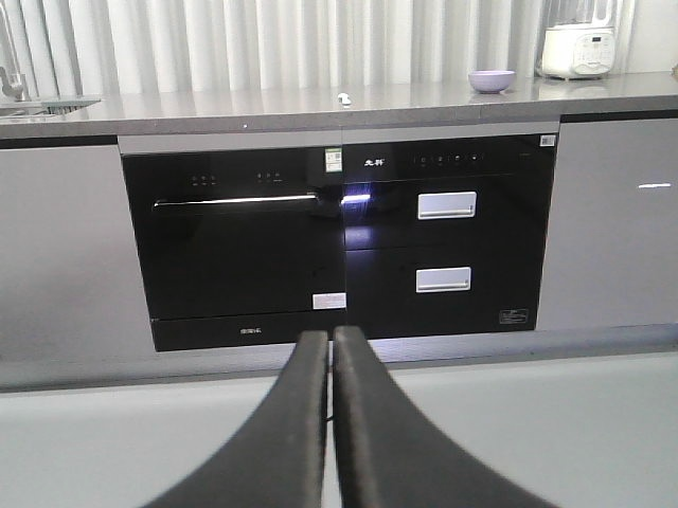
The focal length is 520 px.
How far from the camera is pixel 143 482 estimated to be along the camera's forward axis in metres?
1.262

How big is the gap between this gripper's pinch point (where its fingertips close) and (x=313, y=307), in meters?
1.454

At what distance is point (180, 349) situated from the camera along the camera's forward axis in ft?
5.211

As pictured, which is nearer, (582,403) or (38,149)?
(38,149)

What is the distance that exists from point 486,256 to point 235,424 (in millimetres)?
853

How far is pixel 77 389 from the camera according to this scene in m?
1.607

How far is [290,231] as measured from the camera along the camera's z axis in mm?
1462

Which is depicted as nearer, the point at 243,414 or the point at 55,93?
the point at 243,414

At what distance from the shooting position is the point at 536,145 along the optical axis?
1.415 metres

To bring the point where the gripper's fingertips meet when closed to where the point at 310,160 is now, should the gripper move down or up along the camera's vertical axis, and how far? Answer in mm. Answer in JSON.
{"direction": "up", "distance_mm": 219}

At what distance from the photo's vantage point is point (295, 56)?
75.14 inches

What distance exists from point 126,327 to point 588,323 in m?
1.403

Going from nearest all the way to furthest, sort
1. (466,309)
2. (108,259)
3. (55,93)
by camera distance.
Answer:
(108,259) → (466,309) → (55,93)

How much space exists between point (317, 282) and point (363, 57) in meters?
0.883

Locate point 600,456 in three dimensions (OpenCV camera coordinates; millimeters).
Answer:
(660, 549, 1281)

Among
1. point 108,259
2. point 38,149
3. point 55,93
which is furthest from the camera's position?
point 55,93

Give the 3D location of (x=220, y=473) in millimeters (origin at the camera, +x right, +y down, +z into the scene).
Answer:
(-13, 31, 66)

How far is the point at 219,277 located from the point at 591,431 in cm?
107.1

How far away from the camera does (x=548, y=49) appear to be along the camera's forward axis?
1829 millimetres

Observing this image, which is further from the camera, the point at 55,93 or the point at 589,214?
the point at 55,93

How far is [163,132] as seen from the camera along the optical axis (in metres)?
1.345

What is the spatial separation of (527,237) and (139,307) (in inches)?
44.83

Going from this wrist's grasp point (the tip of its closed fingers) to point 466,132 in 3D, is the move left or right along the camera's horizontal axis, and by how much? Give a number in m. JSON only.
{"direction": "right", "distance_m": 0.367}

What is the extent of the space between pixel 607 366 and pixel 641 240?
399mm

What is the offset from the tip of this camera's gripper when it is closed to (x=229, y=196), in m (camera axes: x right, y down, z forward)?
(-0.267, -0.124, 1.296)

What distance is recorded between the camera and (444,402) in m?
1.488

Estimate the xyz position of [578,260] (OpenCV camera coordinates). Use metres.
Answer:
(0.740, 0.089, 1.555)
